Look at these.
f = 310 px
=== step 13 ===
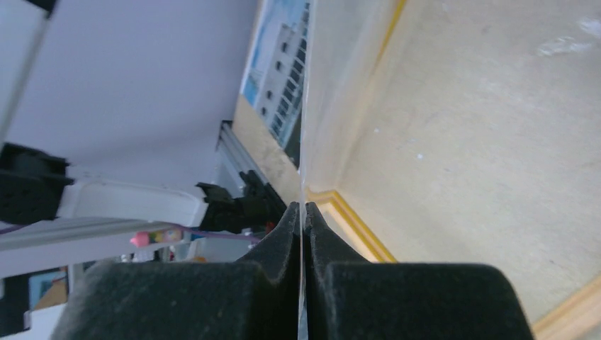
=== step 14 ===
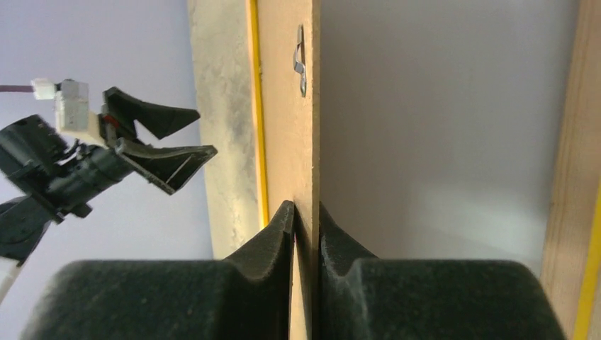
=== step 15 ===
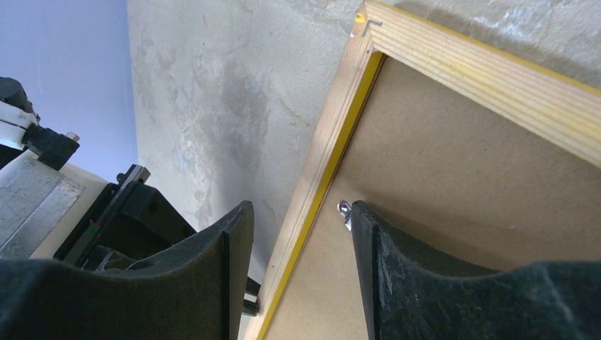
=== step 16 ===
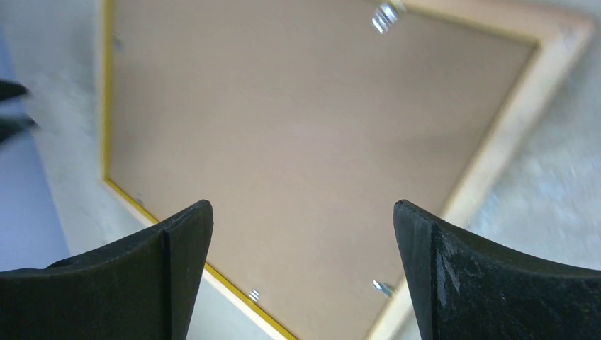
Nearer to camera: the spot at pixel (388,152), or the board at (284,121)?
The spot at pixel (388,152)

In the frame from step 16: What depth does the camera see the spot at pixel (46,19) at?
45.7 cm

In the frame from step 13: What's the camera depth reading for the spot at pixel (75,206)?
40.3 cm

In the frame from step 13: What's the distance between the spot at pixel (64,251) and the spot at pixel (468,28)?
95.8 cm

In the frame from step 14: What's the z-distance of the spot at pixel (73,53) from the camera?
59.1 cm

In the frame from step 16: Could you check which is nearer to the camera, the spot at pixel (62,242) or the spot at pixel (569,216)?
The spot at pixel (569,216)

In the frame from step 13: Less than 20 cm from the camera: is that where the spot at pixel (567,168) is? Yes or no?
No

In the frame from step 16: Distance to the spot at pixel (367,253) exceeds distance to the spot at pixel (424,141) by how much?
4.5 cm

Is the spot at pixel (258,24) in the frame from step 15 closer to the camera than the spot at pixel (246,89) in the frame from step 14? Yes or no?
Yes

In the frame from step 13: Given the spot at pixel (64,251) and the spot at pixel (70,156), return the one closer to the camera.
The spot at pixel (70,156)

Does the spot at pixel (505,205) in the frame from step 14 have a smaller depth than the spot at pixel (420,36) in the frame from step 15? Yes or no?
No

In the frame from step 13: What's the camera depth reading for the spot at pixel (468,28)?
29.3 cm

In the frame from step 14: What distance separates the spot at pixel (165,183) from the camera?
39.2 cm

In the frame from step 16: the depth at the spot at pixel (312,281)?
29.5 cm

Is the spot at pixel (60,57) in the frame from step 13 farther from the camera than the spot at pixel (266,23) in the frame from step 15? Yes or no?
Yes

